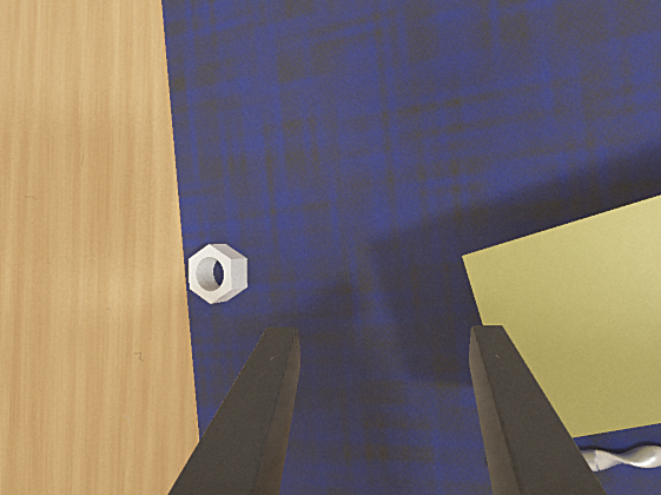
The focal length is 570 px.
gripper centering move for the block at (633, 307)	Right: 4.5 centimetres; up: 0.4 centimetres
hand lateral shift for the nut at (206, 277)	Left: 5.7 centimetres
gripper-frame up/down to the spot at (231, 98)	Up: 1.9 centimetres
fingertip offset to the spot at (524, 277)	Right: 2.7 centimetres; up: 0.5 centimetres; forward: 1.4 centimetres
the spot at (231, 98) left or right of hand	Left
